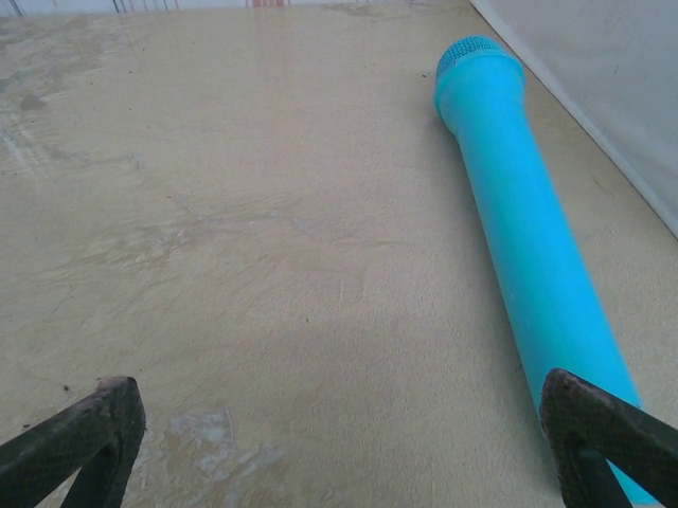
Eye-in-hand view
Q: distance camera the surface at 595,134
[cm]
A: approx. 24.8 cm
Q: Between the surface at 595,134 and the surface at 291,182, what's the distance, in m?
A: approx. 0.187 m
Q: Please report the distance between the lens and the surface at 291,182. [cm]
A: approx. 22.4 cm
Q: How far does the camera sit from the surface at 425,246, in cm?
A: approx. 19.8 cm
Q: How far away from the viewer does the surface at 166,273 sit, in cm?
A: approx. 18.7 cm
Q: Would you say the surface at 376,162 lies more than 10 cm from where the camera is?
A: yes
